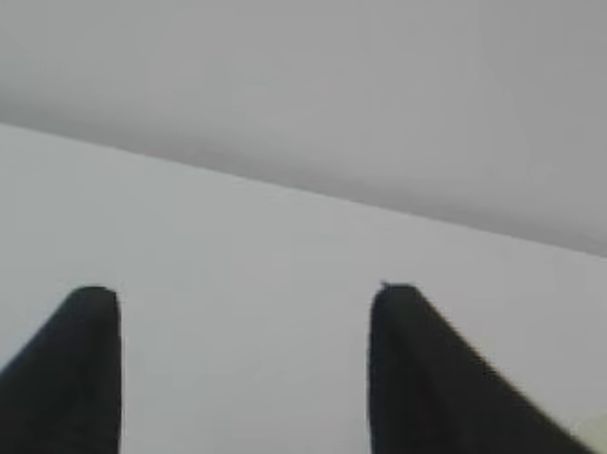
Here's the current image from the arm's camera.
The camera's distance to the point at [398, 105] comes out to 20.0 inches.
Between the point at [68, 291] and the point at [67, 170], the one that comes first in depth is the point at [68, 291].
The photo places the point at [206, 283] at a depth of 15.8 inches.
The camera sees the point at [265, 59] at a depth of 18.8 inches.
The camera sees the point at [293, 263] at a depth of 17.4 inches.
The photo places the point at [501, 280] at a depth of 19.8 inches.
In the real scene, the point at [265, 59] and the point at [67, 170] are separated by 4.8 inches, point to point.
